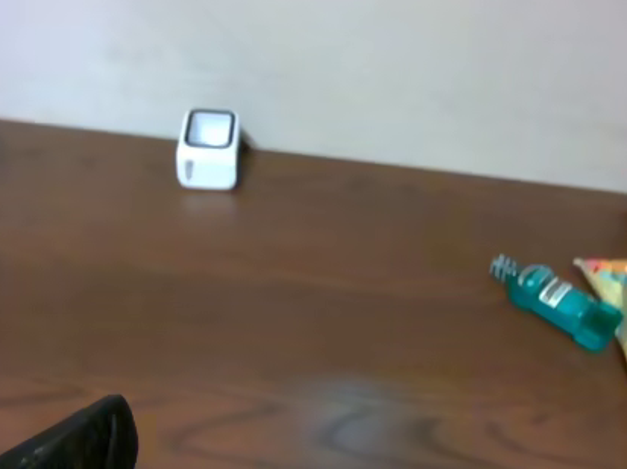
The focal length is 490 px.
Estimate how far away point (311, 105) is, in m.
0.841
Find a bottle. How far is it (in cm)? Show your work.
Position in the image: (542, 293)
Edge pixels: (493, 263), (612, 335)
Size in the image = √((612 − 493)² + (335 − 263)²) = 139 px
Actual size ≈ 17.2 cm
Distance = focal length × actual size / size in the image = 490 × 17.2 / 139 = 60.6 cm
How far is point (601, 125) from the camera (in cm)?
86.6
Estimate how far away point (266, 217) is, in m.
0.735
